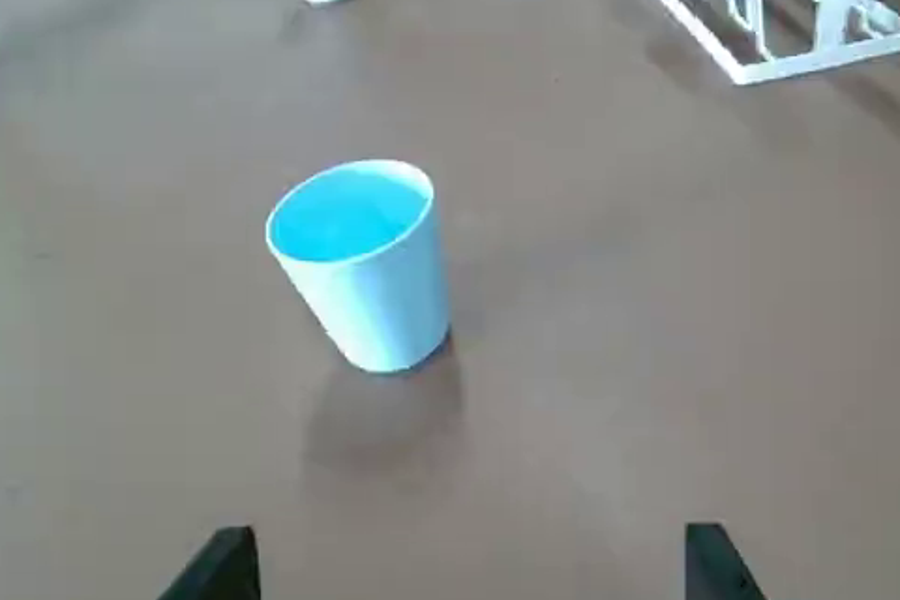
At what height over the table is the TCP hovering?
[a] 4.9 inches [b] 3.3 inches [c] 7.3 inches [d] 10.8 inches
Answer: [a] 4.9 inches
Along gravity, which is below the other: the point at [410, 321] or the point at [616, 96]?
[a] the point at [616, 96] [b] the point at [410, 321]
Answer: [a] the point at [616, 96]
